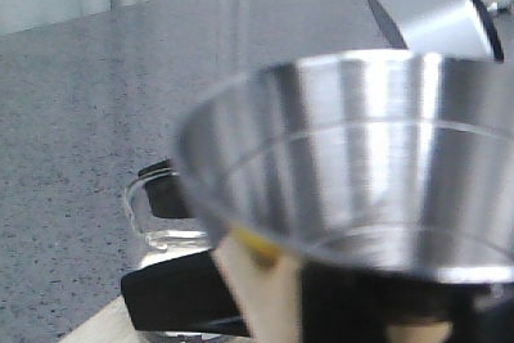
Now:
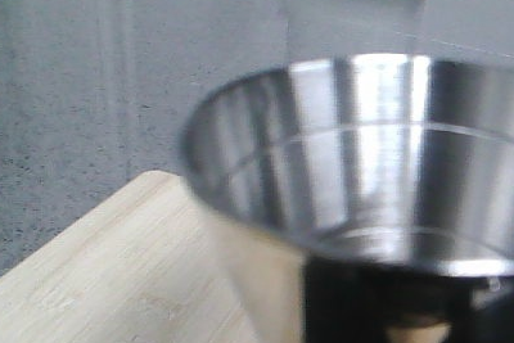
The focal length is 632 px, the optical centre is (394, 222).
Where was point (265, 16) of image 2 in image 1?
[371, 38]
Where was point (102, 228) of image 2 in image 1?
hidden
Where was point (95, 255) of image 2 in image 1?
hidden
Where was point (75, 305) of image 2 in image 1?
hidden
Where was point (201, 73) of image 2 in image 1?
hidden
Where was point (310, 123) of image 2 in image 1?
moved
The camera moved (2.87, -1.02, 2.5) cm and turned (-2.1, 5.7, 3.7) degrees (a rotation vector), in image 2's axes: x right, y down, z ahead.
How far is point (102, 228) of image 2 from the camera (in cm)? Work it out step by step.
In image 1: hidden, so can't triangulate
Depth: about 30.9 cm
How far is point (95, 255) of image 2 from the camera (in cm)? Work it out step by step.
In image 1: hidden, so can't triangulate
Depth: about 29.2 cm
